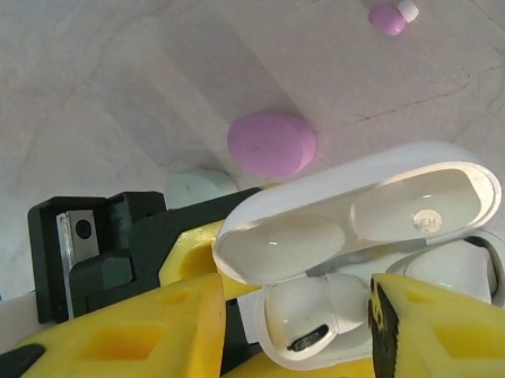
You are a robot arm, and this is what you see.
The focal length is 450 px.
Relative to where the gripper currently aims, the open white charging case at (419,196) lies 2.4 centimeters right and 2.2 centimeters up.
In the wrist camera view, aligning the jaws with the white earbud at (312,315) takes a move of 0.4 centimeters right and 0.8 centimeters down.
